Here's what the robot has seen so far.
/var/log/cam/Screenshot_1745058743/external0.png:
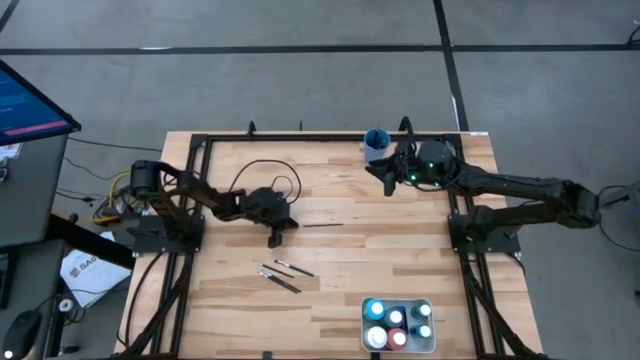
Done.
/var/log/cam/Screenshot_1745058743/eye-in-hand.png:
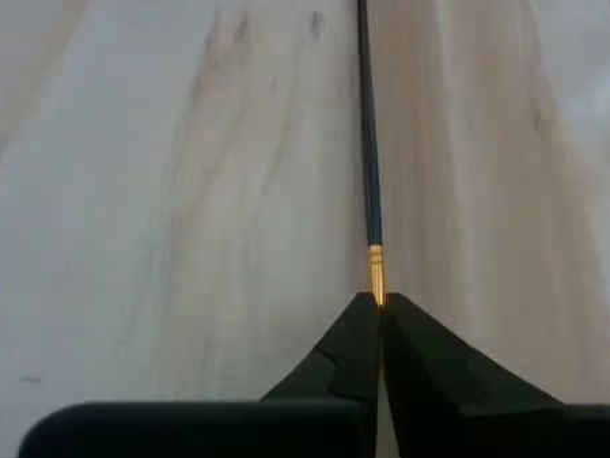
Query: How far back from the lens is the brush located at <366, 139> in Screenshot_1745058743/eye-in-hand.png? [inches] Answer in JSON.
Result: {"estimate_in": 5.5}
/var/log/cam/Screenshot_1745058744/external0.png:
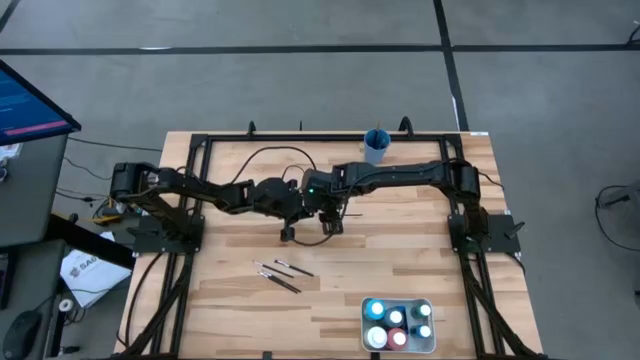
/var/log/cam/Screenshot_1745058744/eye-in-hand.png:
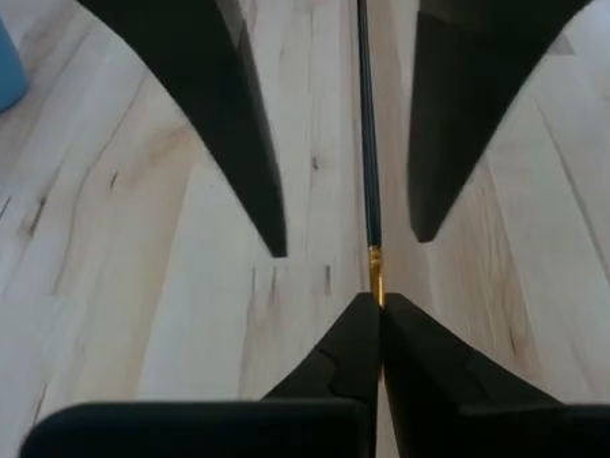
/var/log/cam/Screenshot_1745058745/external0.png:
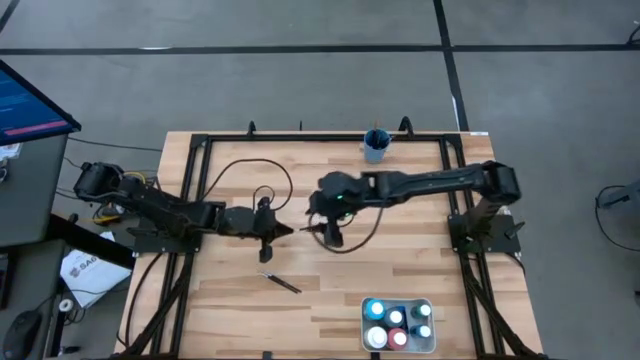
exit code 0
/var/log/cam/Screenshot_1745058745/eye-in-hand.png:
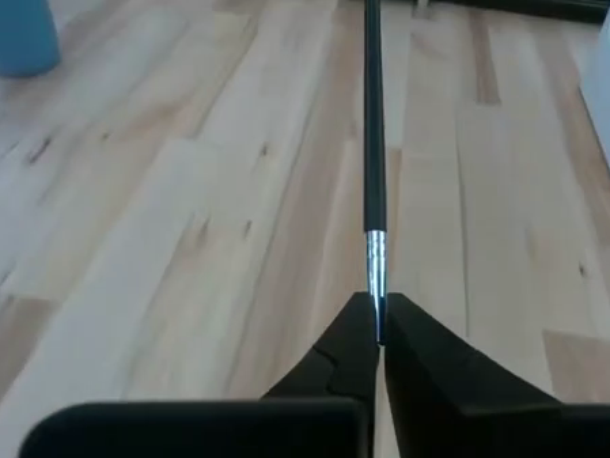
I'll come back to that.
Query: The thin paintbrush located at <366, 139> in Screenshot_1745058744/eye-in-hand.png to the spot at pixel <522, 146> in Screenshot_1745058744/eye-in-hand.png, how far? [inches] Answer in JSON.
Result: {"estimate_in": 3.8}
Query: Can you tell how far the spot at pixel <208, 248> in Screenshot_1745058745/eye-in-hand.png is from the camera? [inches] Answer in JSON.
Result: {"estimate_in": 10.8}
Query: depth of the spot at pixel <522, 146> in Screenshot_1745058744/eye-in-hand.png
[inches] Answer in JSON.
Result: {"estimate_in": 10.1}
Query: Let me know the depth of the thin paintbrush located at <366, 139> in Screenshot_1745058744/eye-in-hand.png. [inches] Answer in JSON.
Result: {"estimate_in": 10.6}
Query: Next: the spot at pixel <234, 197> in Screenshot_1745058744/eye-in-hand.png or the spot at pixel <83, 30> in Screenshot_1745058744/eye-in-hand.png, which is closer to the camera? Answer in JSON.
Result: {"estimate": "spot at pixel <234, 197> in Screenshot_1745058744/eye-in-hand.png"}
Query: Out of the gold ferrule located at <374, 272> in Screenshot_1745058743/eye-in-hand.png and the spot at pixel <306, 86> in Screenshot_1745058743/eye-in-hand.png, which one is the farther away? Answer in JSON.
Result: {"estimate": "spot at pixel <306, 86> in Screenshot_1745058743/eye-in-hand.png"}
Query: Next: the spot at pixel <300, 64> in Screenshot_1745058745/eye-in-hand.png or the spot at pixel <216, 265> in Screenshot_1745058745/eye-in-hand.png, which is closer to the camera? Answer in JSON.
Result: {"estimate": "spot at pixel <216, 265> in Screenshot_1745058745/eye-in-hand.png"}
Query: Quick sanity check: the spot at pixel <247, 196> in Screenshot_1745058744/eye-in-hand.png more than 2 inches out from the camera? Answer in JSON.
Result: {"estimate": true}
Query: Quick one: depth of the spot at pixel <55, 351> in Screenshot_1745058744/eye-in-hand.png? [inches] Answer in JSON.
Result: {"estimate_in": 8.2}
